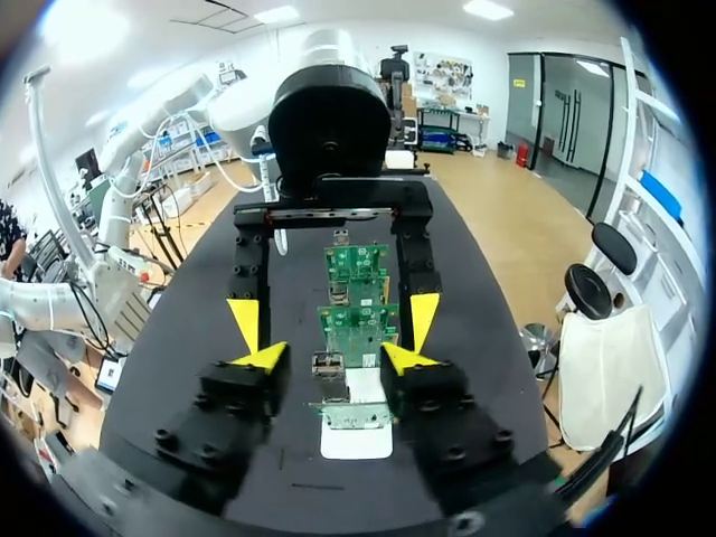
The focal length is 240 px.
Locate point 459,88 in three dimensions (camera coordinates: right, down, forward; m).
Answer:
(1.971, -2.943, 2.866)

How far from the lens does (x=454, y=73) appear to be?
2.687m

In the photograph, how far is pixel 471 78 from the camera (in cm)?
269.7

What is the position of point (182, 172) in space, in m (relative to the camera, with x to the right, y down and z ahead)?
(-3.338, -1.841, 3.833)

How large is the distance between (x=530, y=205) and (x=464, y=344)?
8.942ft

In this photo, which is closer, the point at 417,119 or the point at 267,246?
the point at 267,246

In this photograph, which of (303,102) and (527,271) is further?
(527,271)

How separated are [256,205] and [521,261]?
1.897m

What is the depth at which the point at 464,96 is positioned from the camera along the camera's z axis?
294.4 cm

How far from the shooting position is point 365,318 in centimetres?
19.0

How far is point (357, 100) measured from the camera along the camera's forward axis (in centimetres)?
9.7

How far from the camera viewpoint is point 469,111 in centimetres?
309.5

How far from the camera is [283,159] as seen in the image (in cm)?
13.2

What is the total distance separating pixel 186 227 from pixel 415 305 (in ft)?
9.280

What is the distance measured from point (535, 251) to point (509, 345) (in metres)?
1.820

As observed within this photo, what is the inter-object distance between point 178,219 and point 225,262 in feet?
8.902

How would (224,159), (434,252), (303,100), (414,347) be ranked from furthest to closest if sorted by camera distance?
(224,159)
(434,252)
(414,347)
(303,100)

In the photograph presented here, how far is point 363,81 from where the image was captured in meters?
0.096

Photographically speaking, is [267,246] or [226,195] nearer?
[267,246]

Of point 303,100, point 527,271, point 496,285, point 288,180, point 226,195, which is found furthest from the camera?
point 226,195

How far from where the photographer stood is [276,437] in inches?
8.35

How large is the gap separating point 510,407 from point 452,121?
4260 millimetres

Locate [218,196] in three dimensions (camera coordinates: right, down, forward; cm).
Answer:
(-165.3, -86.2, 274.1)
